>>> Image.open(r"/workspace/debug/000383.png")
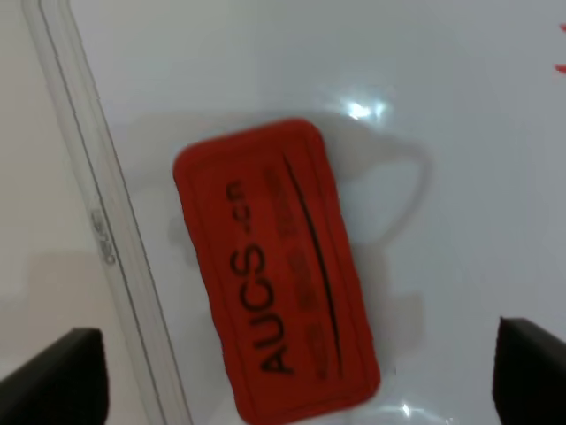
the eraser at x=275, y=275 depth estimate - 19.6 centimetres
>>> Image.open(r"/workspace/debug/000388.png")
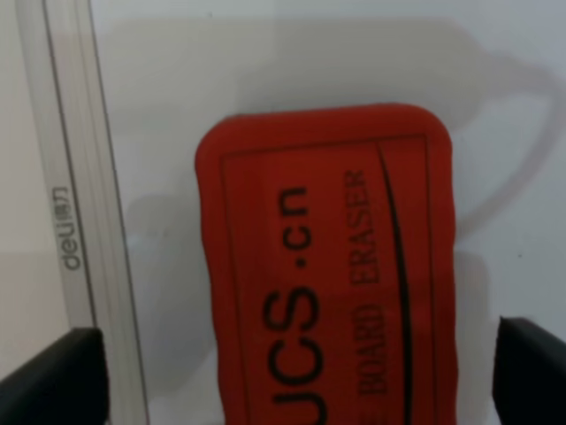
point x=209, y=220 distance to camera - 11.7 centimetres
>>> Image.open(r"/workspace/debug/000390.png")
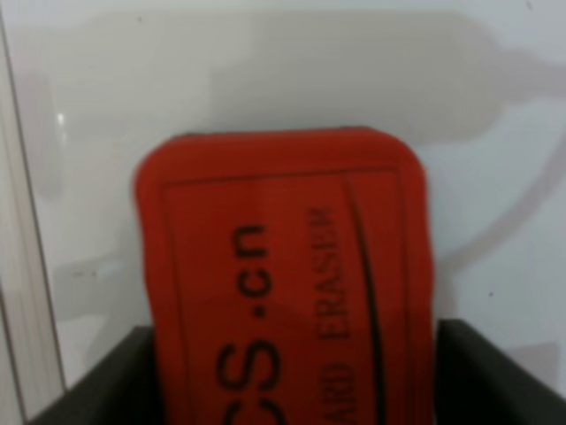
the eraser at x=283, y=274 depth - 10.0 centimetres
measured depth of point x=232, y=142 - 10.0 centimetres
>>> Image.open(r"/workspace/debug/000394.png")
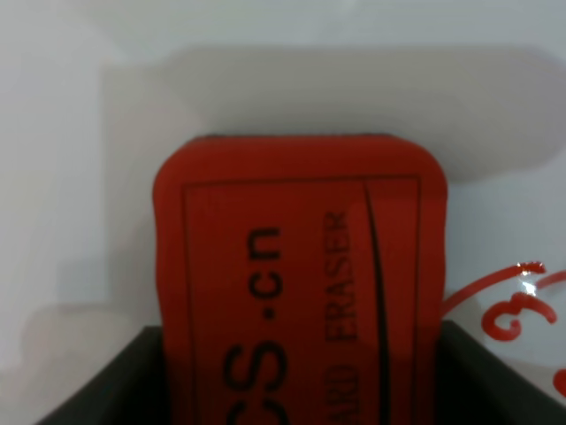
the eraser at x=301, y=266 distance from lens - 9.9 centimetres
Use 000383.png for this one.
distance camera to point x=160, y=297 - 21.7 centimetres
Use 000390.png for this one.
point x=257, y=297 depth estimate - 10.0 centimetres
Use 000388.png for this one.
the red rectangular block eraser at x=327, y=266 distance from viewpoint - 11.9 centimetres
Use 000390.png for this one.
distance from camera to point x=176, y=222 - 9.8 centimetres
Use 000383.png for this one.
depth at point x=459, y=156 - 21.0 centimetres
